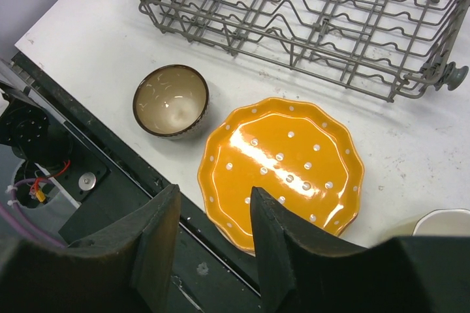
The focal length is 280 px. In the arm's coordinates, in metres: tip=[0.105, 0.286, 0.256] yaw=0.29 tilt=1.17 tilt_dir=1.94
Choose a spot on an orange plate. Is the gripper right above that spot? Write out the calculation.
Orange plate: at (280, 148)
Where the gripper would land: (252, 221)
Error right in the image ~ 0.043 m
Error up in the image ~ 0.088 m
Image right, in the arm's axes = (cos(yaw), sin(yaw)) = (cos(0.29), sin(0.29)) = (0.958, 0.286)
Image up, in the arm's axes = (-sin(yaw), cos(yaw)) = (-0.286, 0.958)
Move = error right * image right + error up * image up = 0.043 * (0.958, 0.286) + 0.088 * (-0.286, 0.958) = (0.016, 0.097) m
Target = tip + move = (0.105, 0.286) + (0.016, 0.097) = (0.121, 0.383) m
Distance to move = sqrt(0.016**2 + 0.097**2) = 0.098 m
Lined up (within 0.02 m)? 0.098 >= 0.02, so no
